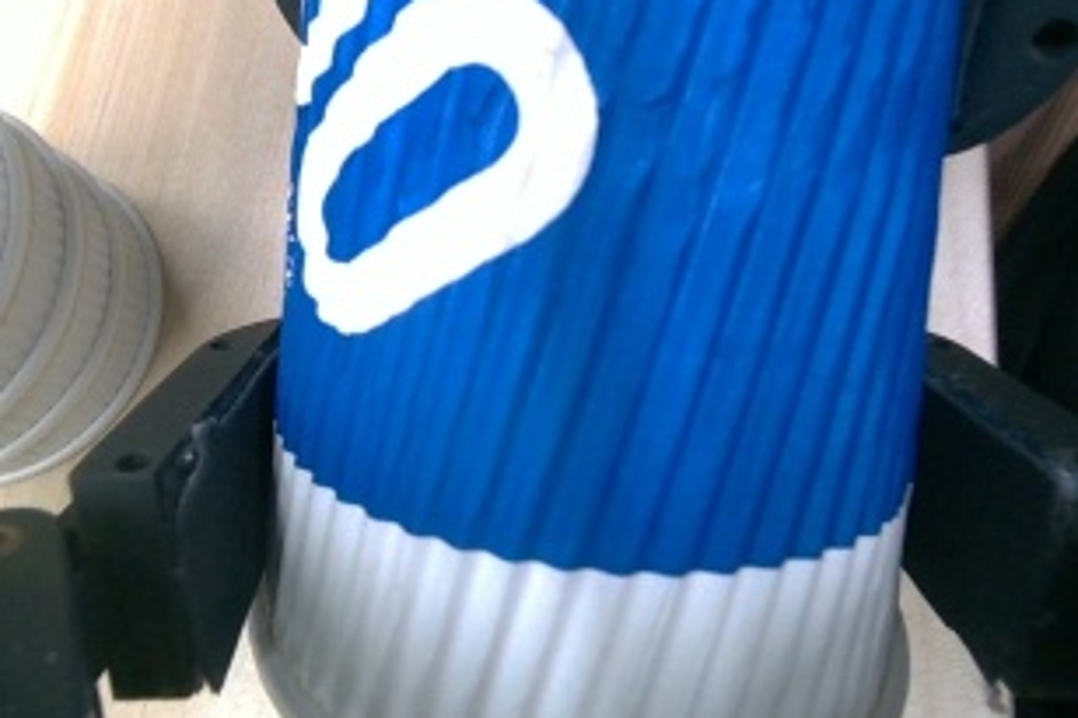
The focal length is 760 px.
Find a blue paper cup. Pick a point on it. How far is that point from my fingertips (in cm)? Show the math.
Where the fingertips would meet: pixel (562, 366), depth ≈ 11.4 cm
Blue paper cup: pixel (624, 85), depth ≈ 5.0 cm
Ahead = object depth - fingertip depth = 5.0 - 11.4 = -6.4 cm
Right of the fingertips ≈ -0.1 cm
Down from the fingertips ≈ -2.3 cm
Total distance = √(ahead² + right² + down²) = √((-6.4)² + (-0.1)² + (-2.3)²) = 6.8 cm
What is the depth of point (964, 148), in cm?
6.9
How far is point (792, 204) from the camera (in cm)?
5.2
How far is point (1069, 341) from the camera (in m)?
0.199
